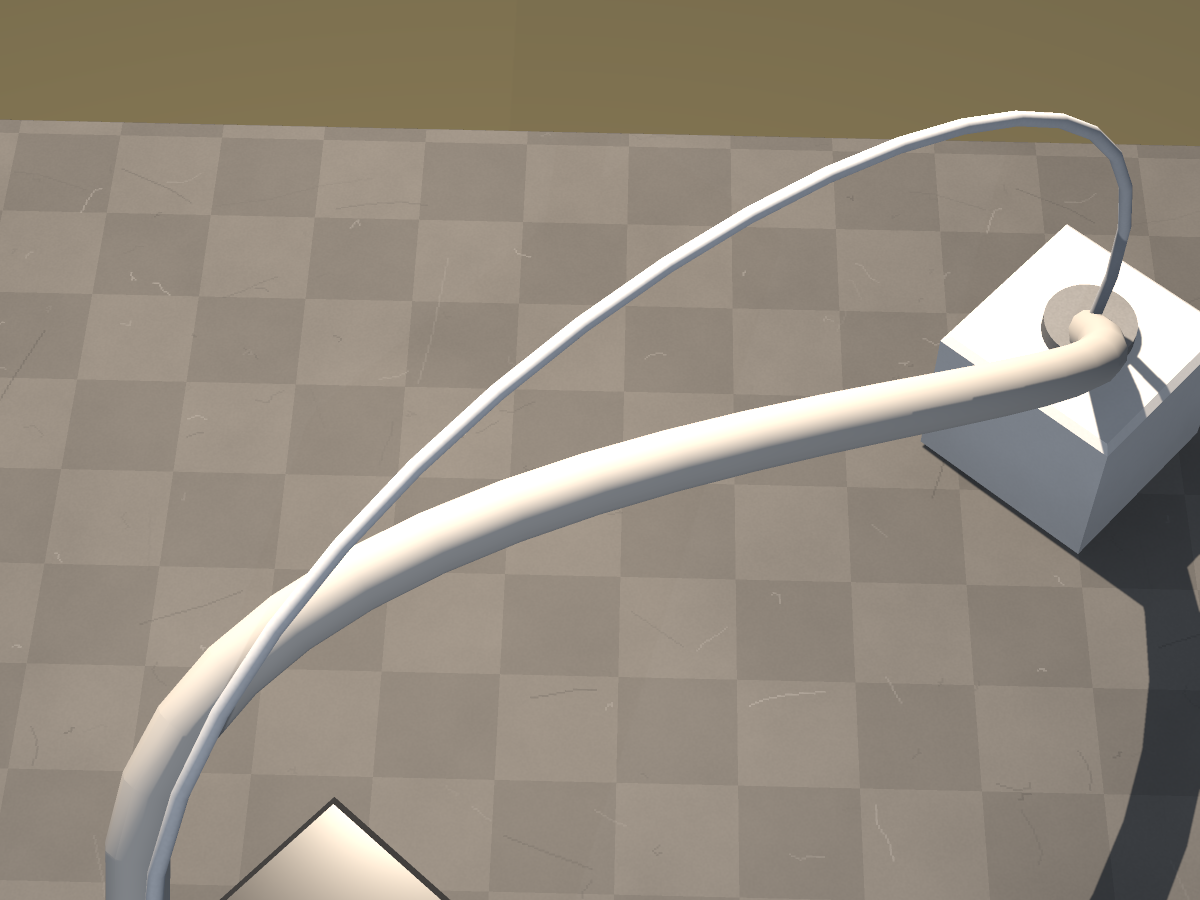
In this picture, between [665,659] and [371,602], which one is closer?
[371,602]

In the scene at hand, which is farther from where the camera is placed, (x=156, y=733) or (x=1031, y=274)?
(x=1031, y=274)

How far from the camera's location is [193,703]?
1.569 feet

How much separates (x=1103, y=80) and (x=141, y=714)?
4.856 ft

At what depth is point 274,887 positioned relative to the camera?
21.21 inches

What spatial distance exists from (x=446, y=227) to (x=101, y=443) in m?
0.129

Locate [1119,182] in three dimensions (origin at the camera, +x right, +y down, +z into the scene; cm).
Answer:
(12.9, -6.6, 62.1)

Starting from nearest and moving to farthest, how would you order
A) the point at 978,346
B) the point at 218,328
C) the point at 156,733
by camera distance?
the point at 156,733, the point at 978,346, the point at 218,328

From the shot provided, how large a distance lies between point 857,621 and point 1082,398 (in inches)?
3.47

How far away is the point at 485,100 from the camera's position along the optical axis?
1997mm

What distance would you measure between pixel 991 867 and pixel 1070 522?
106mm

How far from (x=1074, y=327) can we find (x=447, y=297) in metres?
0.196

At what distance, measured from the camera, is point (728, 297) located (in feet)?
2.526

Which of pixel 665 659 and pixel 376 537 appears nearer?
pixel 376 537

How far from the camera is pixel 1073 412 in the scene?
0.681 m

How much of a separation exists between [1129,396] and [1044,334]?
0.096 ft

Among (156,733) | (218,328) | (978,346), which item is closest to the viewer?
(156,733)

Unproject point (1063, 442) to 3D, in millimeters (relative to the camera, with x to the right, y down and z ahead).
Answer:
(127, -2, 686)

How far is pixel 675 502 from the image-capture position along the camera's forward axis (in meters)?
0.726

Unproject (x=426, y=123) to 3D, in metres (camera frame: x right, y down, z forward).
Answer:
(-0.137, -0.258, 1.982)

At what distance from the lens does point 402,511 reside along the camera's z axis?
0.723 m

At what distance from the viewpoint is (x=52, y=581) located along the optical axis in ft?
2.324

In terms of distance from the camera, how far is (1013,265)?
77.8cm
